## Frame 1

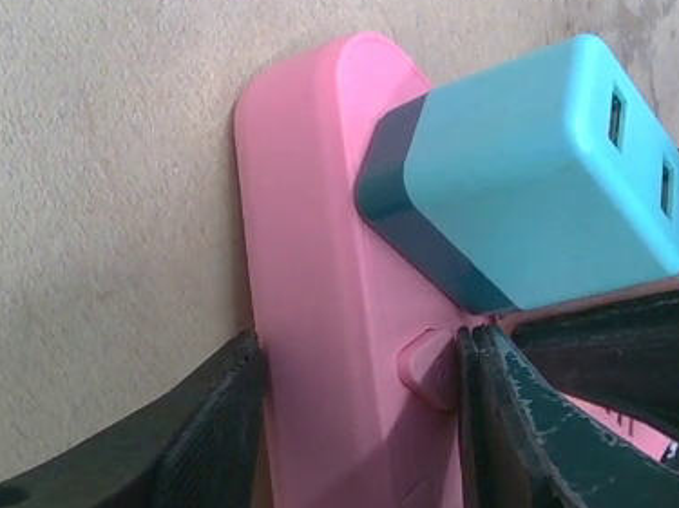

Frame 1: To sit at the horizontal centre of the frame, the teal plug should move left.
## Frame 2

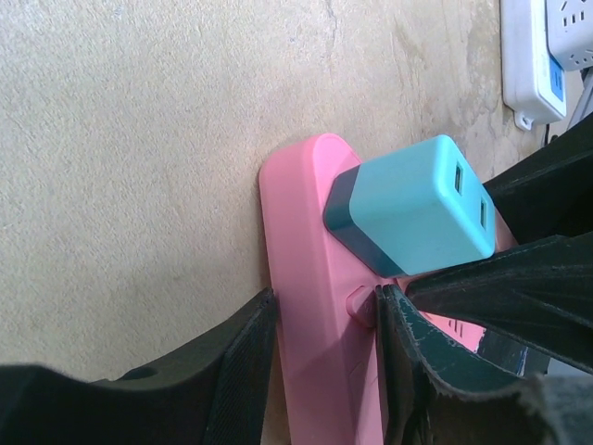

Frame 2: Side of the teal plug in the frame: right.
